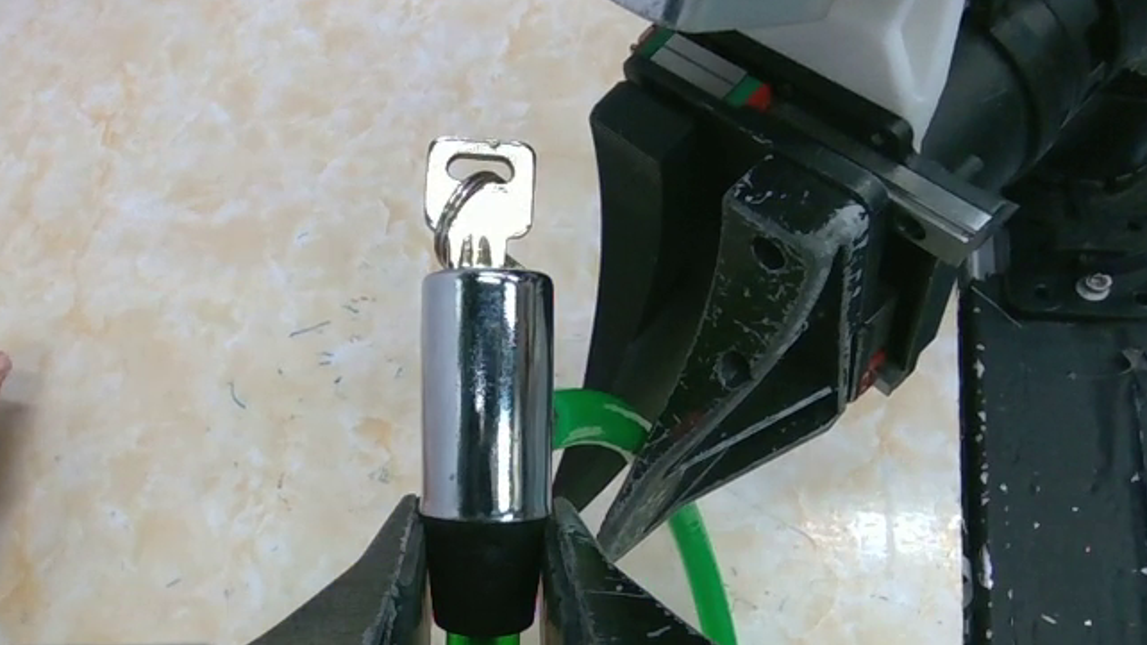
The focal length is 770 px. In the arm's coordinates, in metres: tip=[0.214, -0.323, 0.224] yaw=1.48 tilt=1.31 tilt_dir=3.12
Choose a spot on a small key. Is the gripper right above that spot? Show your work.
Small key: at (490, 222)
Spot straight below the gripper: (489, 520)
Error right in the image ~ 0.010 m
Error up in the image ~ 0.039 m
Image right, in the arm's axes = (cos(yaw), sin(yaw)) = (cos(1.48), sin(1.48)) = (0.091, 0.996)
Image up, in the arm's axes = (-sin(yaw), cos(yaw)) = (-0.996, 0.091)
Move = error right * image right + error up * image up = 0.010 * (0.091, 0.996) + 0.039 * (-0.996, 0.091) = (-0.038, 0.014) m
Goal = tip + move = (0.214, -0.323) + (-0.038, 0.014) = (0.176, -0.309) m
Distance to move = sqrt((-0.038)**2 + 0.014**2) = 0.040 m
Lined up (within 0.02 m)? 0.040 >= 0.02, so no
